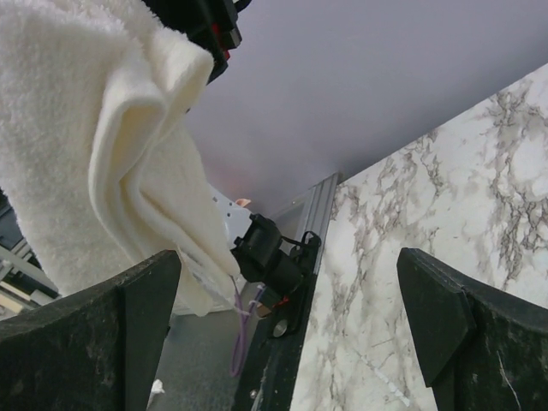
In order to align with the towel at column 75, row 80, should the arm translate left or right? Looks like left.
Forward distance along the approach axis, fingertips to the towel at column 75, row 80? About 2.0 cm.
